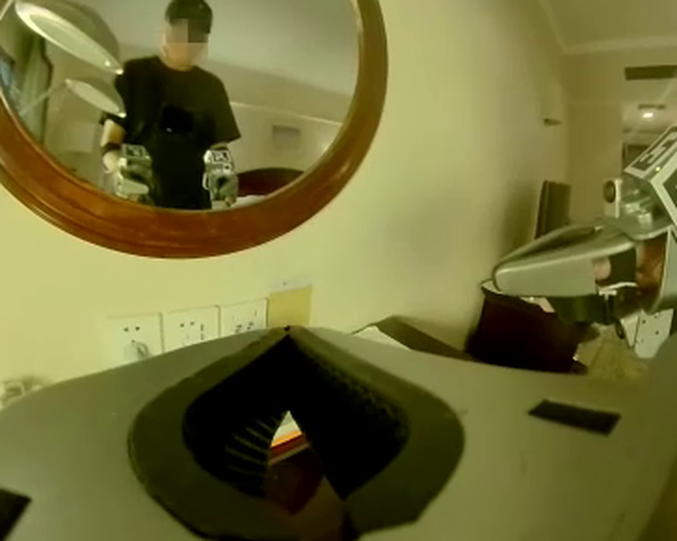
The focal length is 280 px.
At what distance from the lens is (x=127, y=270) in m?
0.344

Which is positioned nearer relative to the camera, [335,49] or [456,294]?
[335,49]

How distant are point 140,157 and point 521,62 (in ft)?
6.420

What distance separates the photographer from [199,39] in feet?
0.935

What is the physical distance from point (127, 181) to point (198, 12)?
0.935ft

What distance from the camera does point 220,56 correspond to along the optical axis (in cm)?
31.4

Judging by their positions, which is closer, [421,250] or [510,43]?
[421,250]

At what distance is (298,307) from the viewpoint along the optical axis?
1.909ft

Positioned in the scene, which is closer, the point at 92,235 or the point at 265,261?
the point at 92,235

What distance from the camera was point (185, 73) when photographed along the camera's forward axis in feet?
0.960

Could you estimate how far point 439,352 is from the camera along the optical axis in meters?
0.667

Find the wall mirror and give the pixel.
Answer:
[170, 49]

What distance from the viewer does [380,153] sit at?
609 mm

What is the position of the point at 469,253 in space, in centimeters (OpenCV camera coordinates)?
(51.4, -4.7, 109.9)

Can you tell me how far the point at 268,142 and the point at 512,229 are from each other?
4.935ft

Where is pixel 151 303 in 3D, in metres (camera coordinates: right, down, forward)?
(-0.280, 0.067, 0.384)

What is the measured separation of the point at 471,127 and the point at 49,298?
121.7 cm

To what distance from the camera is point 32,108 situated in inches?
7.04
